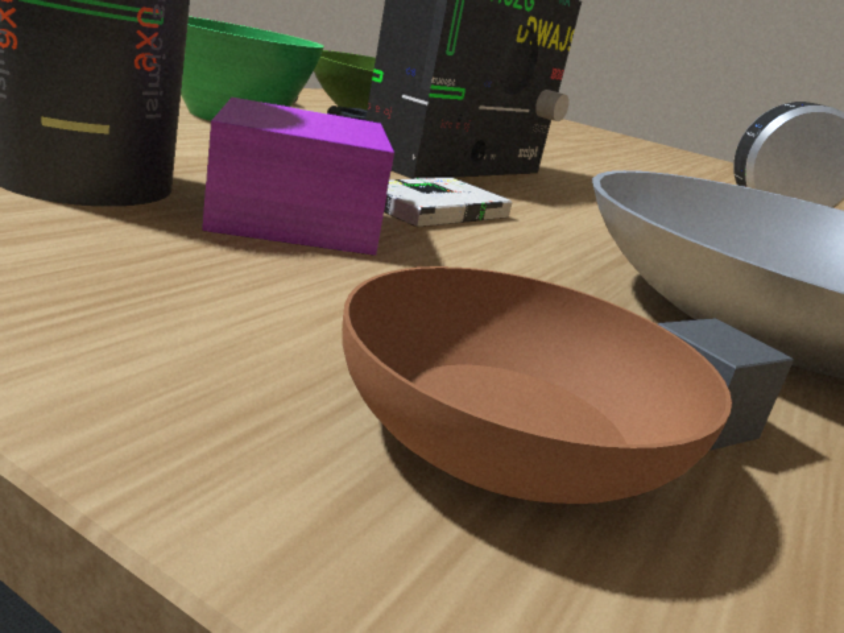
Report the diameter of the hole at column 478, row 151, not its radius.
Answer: 1.5 centimetres
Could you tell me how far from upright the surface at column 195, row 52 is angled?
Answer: 20°
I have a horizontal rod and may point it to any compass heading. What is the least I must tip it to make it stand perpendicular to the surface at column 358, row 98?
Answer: 40°
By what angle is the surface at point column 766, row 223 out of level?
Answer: 52°
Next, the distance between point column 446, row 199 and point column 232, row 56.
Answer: 18.0 centimetres
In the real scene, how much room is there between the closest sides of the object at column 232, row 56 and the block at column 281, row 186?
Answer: 13.7 centimetres
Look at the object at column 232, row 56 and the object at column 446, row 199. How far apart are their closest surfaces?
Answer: 13.4 centimetres
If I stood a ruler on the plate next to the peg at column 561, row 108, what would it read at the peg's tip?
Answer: 1.5 centimetres
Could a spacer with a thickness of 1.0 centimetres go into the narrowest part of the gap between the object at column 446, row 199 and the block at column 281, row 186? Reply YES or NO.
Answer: NO
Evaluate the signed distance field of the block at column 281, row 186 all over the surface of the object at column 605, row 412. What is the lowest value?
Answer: 8.1 centimetres
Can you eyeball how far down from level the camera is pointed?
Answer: 22°
